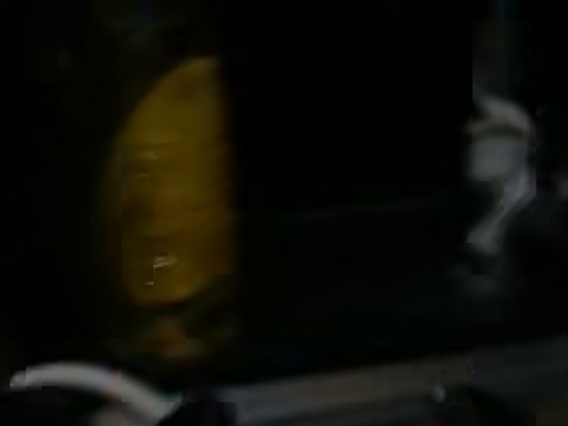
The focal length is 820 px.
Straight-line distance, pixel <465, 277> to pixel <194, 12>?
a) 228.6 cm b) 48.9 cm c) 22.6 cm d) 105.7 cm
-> c
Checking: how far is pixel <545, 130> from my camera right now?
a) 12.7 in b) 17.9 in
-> b
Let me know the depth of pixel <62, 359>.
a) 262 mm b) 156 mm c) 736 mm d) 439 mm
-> d
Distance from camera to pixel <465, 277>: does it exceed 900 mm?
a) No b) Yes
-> a
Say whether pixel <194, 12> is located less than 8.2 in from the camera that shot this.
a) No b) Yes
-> a
